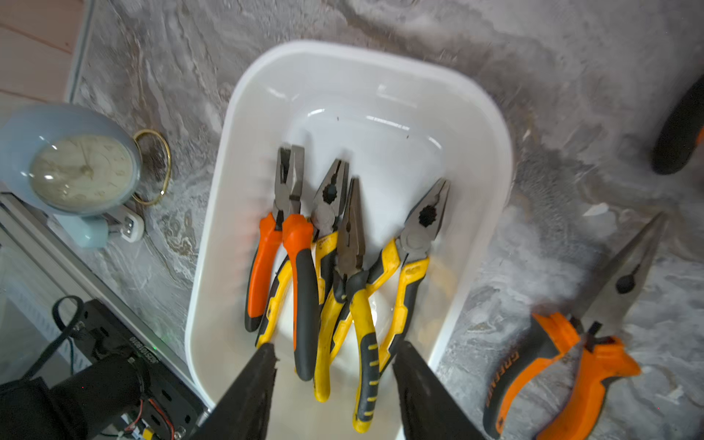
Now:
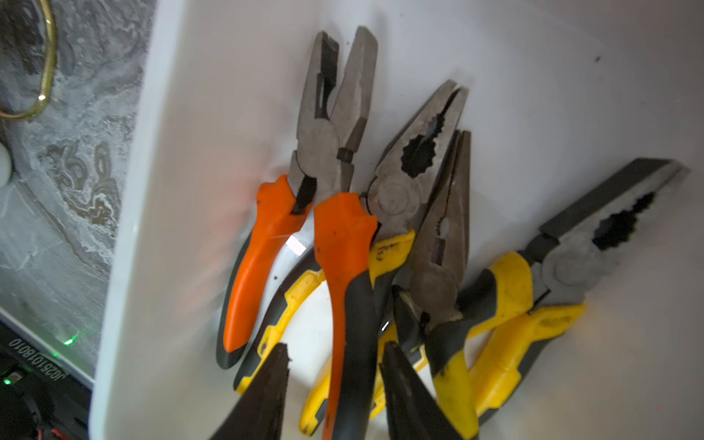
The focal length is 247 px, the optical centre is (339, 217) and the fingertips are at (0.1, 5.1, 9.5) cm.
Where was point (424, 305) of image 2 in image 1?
[344, 270]
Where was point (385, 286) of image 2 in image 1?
[327, 263]
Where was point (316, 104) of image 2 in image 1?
[280, 177]
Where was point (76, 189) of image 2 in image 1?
[174, 236]
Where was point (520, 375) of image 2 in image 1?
[407, 308]
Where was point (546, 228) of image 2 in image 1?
[405, 221]
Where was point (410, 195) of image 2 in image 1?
[330, 213]
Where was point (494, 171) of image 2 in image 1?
[376, 196]
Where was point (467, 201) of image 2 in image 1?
[359, 213]
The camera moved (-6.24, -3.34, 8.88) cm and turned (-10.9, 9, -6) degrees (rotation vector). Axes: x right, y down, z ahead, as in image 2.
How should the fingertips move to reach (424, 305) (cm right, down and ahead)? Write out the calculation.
Match in image 1: (344, 270)
Lens distortion: small
With the camera's turn undone = (344, 270) rotated by (10.9, -9, 6) degrees = (302, 221)
Disparity in x = 302 - 424 = -122 px
Pixels from centre = 302 - 339 = -37 px
Depth = (focal length * move right - pixels from centre * move ahead) / disparity = (247 * (-6.24) - (-37) * 8.88) / (-122) = (-1541.28 - (-328.56)) / (-122) = -1212.72 / (-122) = 9.9 cm
Right of the camera: about 3.4 cm
Down from the camera: about 3.3 cm
From the fingertips = (right, down, depth) - fingertips = (3.4, 3.3, 9.9) - (0.1, 5.1, 9.5) = (3.3, -1.8, 0.4) cm
Is that point where the fingertips would close? maybe
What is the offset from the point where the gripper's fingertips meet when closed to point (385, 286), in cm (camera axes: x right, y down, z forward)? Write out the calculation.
Match in image 1: (327, 263)
Lens distortion: small
With the camera's turn undone = (327, 263) rotated by (10.9, -9, 6) degrees = (286, 212)
Disparity in x = 286 - 385 = -99 px
Pixels from centre = 286 - 339 = -53 px
Depth = (focal length * move right - pixels from centre * move ahead) / disparity = (247 * (-6.24) - (-53) * 8.88) / (-99) = (-1541.28 - (-470.64)) / (-99) = -1070.64 / (-99) = 10.8 cm
Right of the camera: about 2.0 cm
Down from the camera: about 2.8 cm
From the fingertips = (right, down, depth) - fingertips = (2.0, 2.8, 10.8) - (0.1, 5.1, 9.5) = (1.9, -2.3, 1.3) cm
Is that point where the fingertips would close? no
